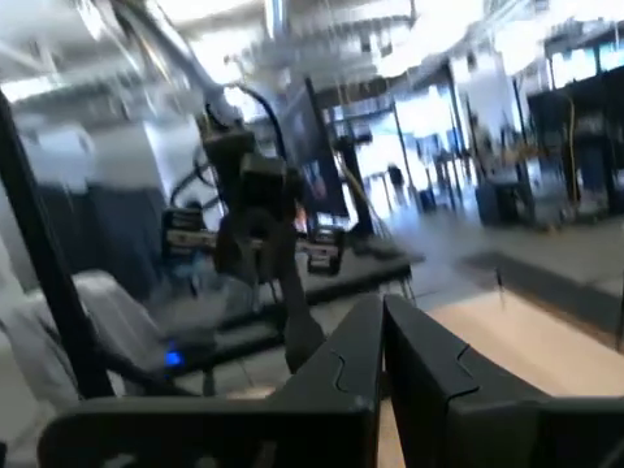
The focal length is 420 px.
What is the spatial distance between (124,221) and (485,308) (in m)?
4.370

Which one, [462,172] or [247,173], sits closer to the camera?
[247,173]

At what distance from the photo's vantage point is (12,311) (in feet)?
3.750

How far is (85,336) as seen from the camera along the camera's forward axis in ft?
2.396

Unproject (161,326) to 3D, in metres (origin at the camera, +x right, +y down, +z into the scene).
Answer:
(-0.458, 0.286, 1.334)

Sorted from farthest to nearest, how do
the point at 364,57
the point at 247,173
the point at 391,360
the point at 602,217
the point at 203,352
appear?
the point at 364,57, the point at 602,217, the point at 203,352, the point at 247,173, the point at 391,360

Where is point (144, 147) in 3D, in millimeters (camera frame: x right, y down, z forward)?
(-1747, -912, 4591)

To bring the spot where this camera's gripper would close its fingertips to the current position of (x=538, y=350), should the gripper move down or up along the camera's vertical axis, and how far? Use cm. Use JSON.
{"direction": "down", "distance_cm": 13.5}

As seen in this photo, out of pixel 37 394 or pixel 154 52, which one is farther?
pixel 154 52

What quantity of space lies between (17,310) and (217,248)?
100.6cm

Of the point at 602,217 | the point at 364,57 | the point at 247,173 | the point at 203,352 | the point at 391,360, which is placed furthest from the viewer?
the point at 364,57

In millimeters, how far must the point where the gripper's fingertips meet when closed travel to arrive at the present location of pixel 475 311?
658

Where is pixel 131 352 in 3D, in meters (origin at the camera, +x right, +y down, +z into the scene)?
(-0.557, 0.371, 1.355)

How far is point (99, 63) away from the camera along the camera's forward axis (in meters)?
4.365

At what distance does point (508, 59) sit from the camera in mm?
4380

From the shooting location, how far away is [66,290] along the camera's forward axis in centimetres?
72.0

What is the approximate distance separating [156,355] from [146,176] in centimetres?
384.5

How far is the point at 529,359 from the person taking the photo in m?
0.522

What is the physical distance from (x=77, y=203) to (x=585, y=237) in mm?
4946

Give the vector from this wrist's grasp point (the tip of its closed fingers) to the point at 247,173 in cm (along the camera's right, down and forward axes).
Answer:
(-8.2, -7.9, 31.9)

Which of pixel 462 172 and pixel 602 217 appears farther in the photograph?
pixel 462 172

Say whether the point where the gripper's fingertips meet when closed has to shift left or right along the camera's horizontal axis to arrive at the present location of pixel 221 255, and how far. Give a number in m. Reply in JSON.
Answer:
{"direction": "left", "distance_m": 0.104}

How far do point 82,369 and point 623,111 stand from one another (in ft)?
15.803

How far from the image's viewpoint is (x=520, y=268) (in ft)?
11.412

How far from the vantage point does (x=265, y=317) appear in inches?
46.36

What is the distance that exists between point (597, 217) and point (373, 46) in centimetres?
308.7

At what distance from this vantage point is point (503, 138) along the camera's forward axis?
458.7 centimetres
